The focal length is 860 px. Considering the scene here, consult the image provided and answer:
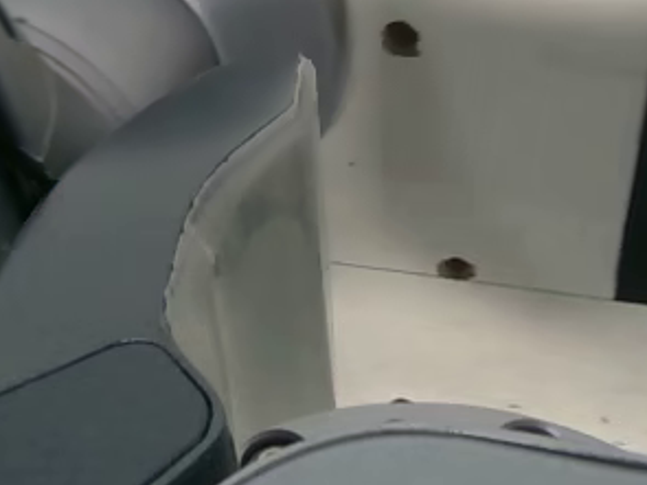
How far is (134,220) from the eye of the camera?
0.09m

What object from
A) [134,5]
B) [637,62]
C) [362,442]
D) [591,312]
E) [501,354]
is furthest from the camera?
[501,354]

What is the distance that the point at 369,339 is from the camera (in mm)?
259

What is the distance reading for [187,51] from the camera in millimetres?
162

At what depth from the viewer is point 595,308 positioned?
22.7 cm

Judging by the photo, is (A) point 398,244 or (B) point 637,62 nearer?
(B) point 637,62

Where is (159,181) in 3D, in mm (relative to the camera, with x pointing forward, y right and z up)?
(94, -18, 7)

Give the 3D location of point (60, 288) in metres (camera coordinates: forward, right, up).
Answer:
(0.083, -0.026, -0.004)

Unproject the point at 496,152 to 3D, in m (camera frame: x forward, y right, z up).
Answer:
(0.200, 0.040, 0.021)

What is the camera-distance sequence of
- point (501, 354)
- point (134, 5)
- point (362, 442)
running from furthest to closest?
point (501, 354) → point (134, 5) → point (362, 442)

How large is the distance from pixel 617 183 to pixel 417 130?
4.7 centimetres

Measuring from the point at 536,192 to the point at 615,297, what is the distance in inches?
1.55

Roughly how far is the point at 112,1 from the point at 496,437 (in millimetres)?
117

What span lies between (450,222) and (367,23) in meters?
0.06

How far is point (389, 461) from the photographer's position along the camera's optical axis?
0.207 feet

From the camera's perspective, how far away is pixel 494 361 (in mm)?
252

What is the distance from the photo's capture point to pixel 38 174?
0.391ft

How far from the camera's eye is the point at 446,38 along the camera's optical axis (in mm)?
182

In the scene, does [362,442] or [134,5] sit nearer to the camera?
[362,442]

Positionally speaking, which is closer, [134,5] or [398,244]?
[134,5]

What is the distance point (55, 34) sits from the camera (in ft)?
0.46

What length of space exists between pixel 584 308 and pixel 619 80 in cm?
7.1
